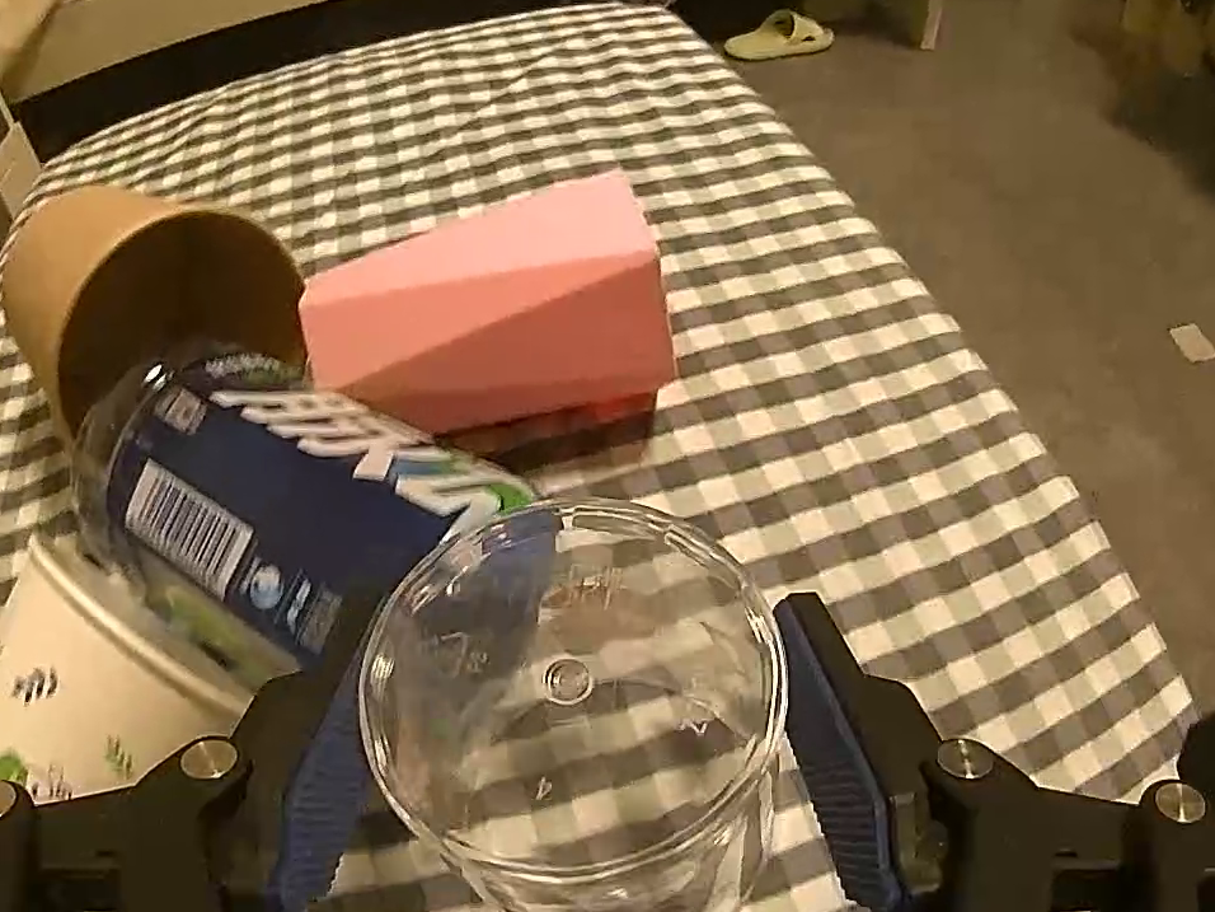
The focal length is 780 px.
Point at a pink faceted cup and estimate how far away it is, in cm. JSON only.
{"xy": [500, 303], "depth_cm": 19.5}
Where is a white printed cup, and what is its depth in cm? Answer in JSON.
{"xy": [67, 710], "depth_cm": 12.1}
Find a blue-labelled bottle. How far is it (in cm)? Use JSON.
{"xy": [309, 506], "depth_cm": 14.4}
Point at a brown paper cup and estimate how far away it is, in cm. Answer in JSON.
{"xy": [144, 290], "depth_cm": 18.7}
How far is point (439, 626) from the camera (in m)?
0.117
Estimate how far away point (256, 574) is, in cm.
14.2
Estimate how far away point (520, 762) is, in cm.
12.2
